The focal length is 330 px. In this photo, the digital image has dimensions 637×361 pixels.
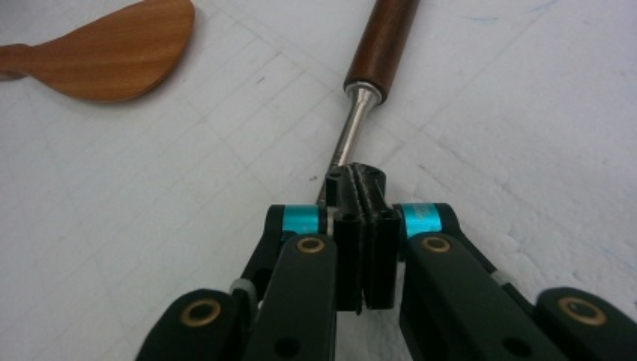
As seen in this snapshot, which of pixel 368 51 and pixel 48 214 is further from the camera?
pixel 48 214

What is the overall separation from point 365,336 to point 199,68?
145 mm

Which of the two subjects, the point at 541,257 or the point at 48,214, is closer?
the point at 541,257

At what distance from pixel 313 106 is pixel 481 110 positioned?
6.3 centimetres

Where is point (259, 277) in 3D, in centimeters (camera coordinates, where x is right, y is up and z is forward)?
(-1.3, -2.1, 6.9)

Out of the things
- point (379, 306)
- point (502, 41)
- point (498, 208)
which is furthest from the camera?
point (502, 41)

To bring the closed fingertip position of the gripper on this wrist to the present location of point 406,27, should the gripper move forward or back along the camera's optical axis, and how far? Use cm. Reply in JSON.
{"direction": "forward", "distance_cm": 1.9}

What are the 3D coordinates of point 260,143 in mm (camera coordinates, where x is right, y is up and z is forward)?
(-24, 15, 134)

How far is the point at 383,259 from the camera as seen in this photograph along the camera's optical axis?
74 mm

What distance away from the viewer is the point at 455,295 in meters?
0.053

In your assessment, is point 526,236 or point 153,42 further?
point 153,42

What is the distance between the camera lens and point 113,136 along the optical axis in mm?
161

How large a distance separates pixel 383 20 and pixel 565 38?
0.215ft

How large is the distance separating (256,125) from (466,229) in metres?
0.090

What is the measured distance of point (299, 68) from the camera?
0.479 feet

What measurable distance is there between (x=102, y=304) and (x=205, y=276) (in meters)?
0.043

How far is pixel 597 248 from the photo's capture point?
87mm

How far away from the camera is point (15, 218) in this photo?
15.5 cm

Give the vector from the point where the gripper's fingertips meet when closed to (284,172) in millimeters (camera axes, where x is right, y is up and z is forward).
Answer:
(-22, 9, 12)

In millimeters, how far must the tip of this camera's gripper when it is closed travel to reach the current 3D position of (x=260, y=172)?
36

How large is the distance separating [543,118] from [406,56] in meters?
0.055

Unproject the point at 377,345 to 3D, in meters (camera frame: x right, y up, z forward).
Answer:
(0.017, -0.047, 0.091)

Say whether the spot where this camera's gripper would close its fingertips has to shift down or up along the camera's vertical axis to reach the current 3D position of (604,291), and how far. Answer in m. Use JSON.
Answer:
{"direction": "down", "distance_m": 0.022}

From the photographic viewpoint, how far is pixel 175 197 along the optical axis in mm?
134

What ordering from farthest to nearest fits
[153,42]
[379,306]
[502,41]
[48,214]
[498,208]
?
[153,42] > [48,214] > [502,41] > [498,208] > [379,306]

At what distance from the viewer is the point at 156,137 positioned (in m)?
0.152

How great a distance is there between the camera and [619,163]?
3.73 inches
